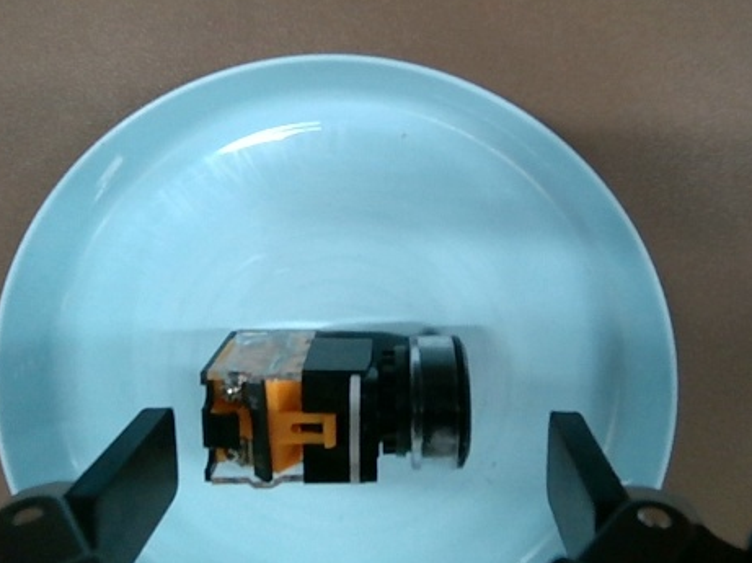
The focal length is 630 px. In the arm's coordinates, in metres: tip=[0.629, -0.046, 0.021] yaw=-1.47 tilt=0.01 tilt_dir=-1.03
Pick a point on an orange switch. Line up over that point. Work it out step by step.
Orange switch: at (335, 407)
Where the gripper would land: (362, 446)
Gap right in the image ≈ -0.006 m
Gap up in the image ≈ 0.015 m
Image right, in the arm's axes = (cos(yaw), sin(yaw)) = (cos(-1.47), sin(-1.47)) = (0.101, -0.995)
Image up, in the arm's axes = (-sin(yaw), cos(yaw)) = (0.995, 0.101)
Move = gap right × image right + gap up × image up = -0.006 × (0.101, -0.995) + 0.015 × (0.995, 0.101) = (0.014, 0.007) m
Target = tip + move = (0.629, -0.046) + (0.014, 0.007) = (0.643, -0.039) m
Distance to move = √(0.014² + 0.007²) = 0.016 m
Lined up before moving (within 0.02 m)? 0.016 < 0.02, so yes
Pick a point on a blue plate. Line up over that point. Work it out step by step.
Blue plate: at (87, 252)
Where the gripper would land: (362, 446)
Gap right in the image ≈ -0.075 m
Gap up in the image ≈ 0.050 m
Image right, in the arm's axes = (cos(yaw), sin(yaw)) = (cos(-1.47), sin(-1.47)) = (0.101, -0.995)
Image up, in the arm's axes = (-sin(yaw), cos(yaw)) = (0.995, 0.101)
Move = gap right × image right + gap up × image up = -0.075 × (0.101, -0.995) + 0.050 × (0.995, 0.101) = (0.042, 0.080) m
Target = tip + move = (0.629, -0.046) + (0.042, 0.080) = (0.671, 0.034) m
Distance to move = √(0.042² + 0.080²) = 0.090 m
Lined up before moving (within 0.02 m)? 0.090 ≥ 0.02, so no
